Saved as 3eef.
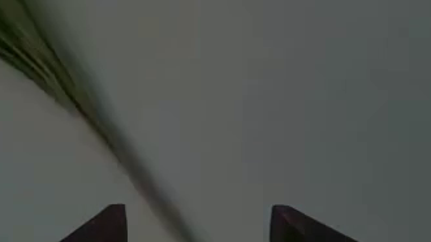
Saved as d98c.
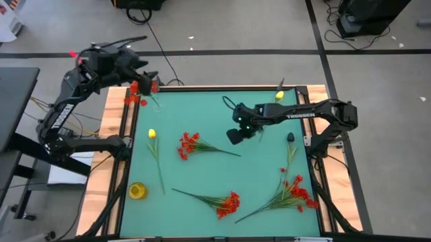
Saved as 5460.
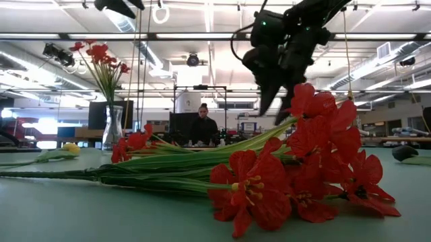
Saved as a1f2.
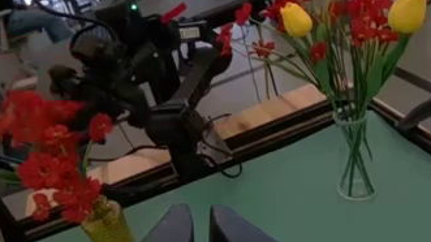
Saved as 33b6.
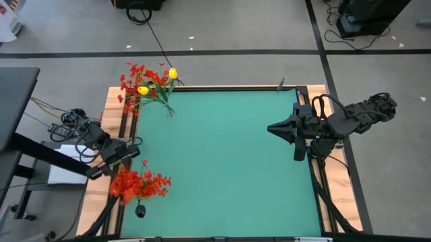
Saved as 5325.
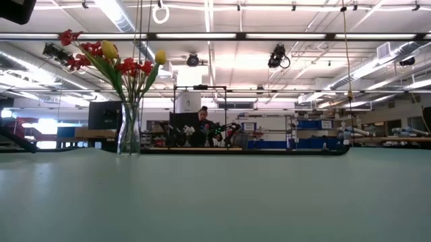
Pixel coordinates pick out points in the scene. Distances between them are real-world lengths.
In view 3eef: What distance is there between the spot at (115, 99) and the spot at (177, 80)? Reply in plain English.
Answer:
roughly 1.3 inches
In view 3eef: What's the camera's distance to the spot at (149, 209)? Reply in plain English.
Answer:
Looks like 7.9 inches.
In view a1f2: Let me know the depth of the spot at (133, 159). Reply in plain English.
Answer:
Around 35.8 inches.
